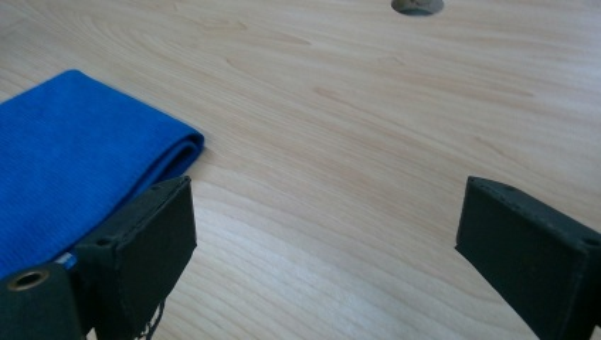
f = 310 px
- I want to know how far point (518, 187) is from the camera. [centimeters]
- 17.1 centimeters
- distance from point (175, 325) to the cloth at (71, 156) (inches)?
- 5.0 inches
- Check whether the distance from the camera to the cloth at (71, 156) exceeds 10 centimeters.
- yep
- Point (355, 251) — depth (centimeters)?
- 15.9 centimeters
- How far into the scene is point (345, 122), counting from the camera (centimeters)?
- 21.3 centimeters
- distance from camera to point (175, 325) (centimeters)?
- 14.5 centimeters
